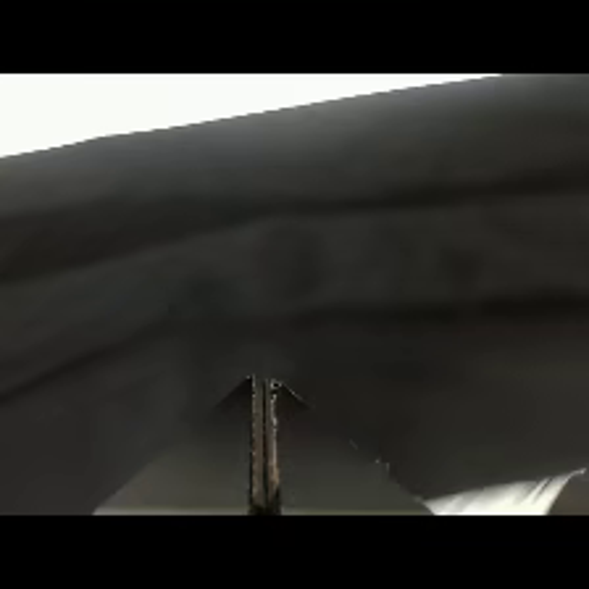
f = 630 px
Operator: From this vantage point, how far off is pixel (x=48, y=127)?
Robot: The depth is 23.1 cm.
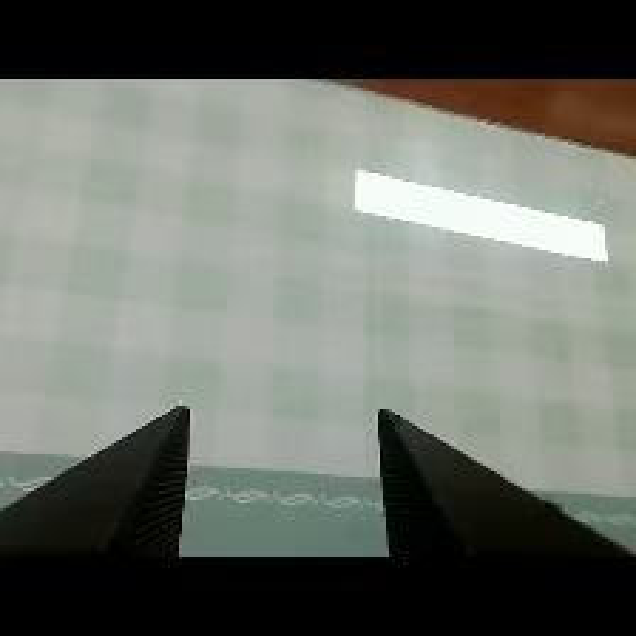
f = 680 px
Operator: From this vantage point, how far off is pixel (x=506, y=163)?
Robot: The depth is 67.0 cm.
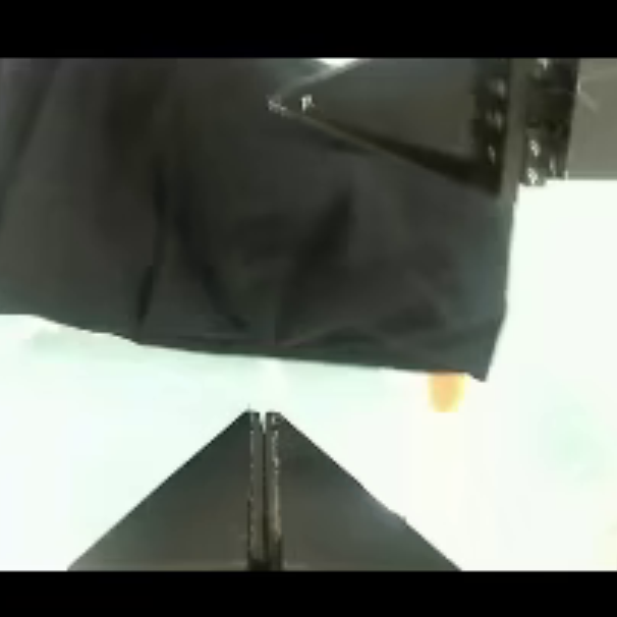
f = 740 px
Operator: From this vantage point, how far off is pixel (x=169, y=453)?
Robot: The depth is 35.9 cm.
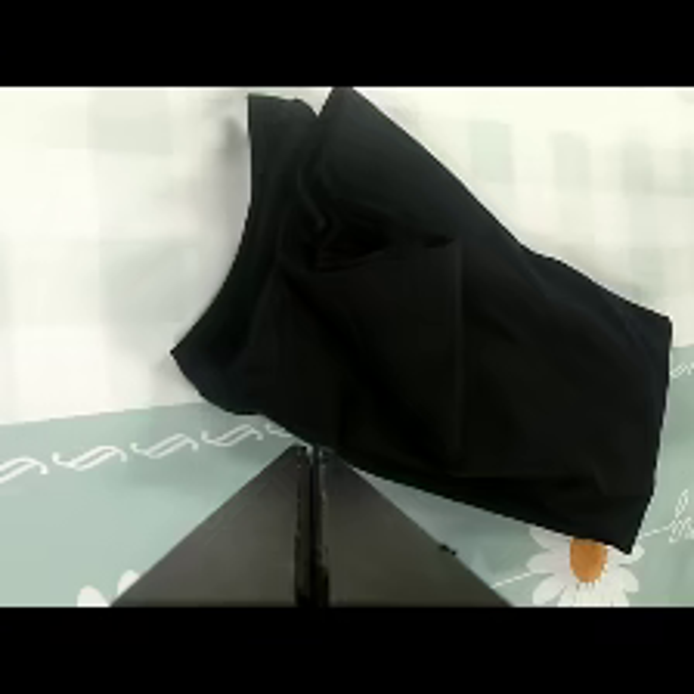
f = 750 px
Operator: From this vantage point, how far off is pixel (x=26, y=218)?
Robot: The depth is 31.9 cm.
